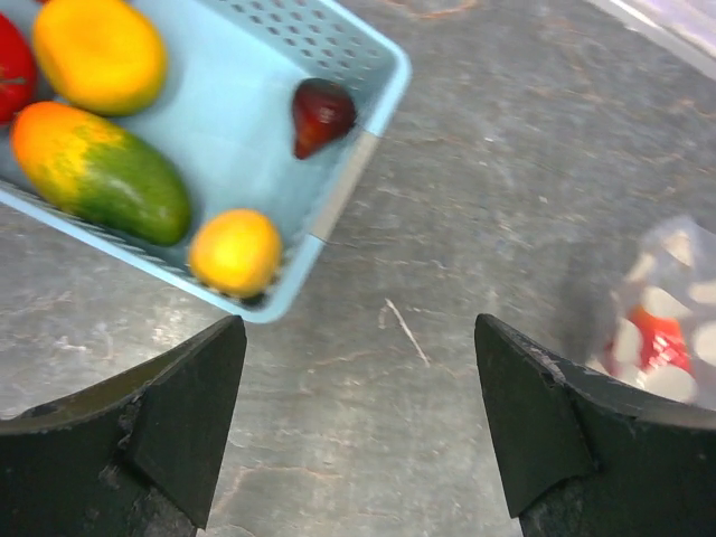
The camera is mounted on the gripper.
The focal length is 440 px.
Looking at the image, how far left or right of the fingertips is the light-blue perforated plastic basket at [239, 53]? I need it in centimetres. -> About 9.5 cm to the left.
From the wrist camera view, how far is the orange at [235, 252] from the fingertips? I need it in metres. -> 0.154 m from the fingertips.
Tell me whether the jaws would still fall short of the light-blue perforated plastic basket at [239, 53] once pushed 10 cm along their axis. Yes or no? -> yes
